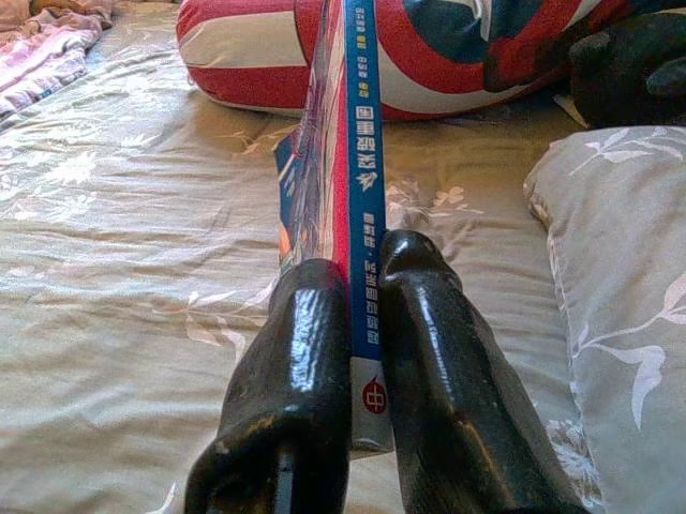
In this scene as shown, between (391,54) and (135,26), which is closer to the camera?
(391,54)

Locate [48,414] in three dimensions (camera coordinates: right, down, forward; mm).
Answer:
(-236, 131, 349)

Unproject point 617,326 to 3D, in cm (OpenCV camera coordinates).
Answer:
(21.5, 5.6, 32.9)

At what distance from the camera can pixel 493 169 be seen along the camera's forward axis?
60.9 centimetres

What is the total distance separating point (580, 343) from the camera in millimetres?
353

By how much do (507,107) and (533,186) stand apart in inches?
9.90

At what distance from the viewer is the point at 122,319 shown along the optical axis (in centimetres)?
42.3

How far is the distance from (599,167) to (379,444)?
471 millimetres

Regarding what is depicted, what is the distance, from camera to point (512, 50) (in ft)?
1.97

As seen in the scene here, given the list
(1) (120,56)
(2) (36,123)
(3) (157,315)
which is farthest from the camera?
(1) (120,56)

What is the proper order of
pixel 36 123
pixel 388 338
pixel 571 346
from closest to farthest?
pixel 388 338 → pixel 571 346 → pixel 36 123

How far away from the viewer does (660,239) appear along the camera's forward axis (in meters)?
0.35

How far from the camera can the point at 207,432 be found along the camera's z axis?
33.6 cm

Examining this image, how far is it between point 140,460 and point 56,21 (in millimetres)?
1150

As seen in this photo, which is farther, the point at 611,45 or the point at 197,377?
the point at 611,45

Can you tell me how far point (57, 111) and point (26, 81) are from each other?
11.3 cm

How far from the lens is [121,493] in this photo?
306mm

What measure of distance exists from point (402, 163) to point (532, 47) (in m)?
0.24

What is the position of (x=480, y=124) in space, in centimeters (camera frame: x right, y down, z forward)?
(22.7, -20.8, 68.8)

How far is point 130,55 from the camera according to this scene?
1005 millimetres

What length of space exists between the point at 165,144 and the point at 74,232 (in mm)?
230

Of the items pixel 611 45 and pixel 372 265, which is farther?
pixel 611 45

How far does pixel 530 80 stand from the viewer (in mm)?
649
